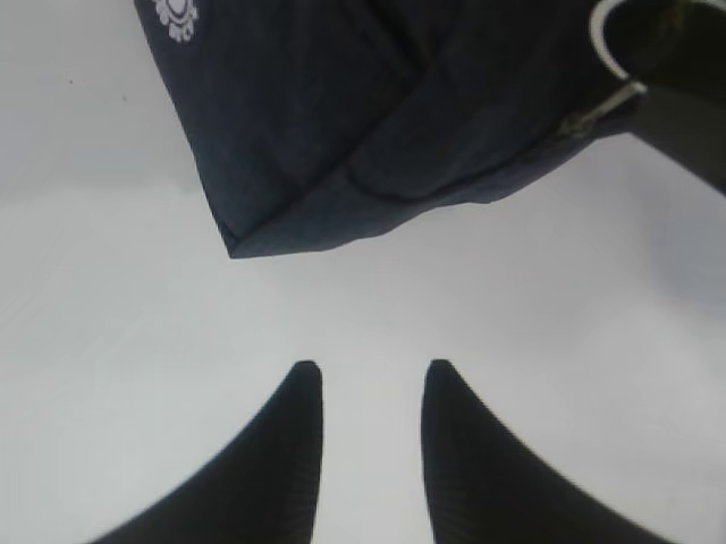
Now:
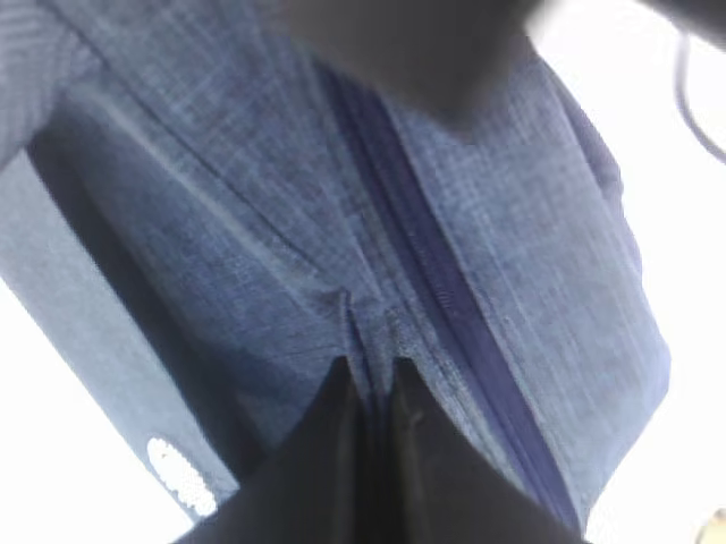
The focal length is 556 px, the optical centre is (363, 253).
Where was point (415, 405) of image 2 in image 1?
on the gripper
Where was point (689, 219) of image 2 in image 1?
out of view
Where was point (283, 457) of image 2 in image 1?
on the gripper
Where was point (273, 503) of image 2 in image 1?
on the gripper
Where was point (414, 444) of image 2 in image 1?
on the gripper
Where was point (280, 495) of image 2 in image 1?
on the gripper
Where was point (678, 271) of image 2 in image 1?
out of view
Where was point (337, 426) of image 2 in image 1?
on the gripper
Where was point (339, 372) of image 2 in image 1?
on the gripper
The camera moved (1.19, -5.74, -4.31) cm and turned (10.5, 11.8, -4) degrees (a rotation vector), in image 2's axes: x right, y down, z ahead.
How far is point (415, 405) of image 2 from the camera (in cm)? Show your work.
Same point in image 1: it moves with the camera, so can't triangulate
Depth by eye ≈ 9.5 cm
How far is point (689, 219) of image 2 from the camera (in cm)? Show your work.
Same point in image 1: out of view, so can't triangulate
Depth by eye ≈ 39.4 cm
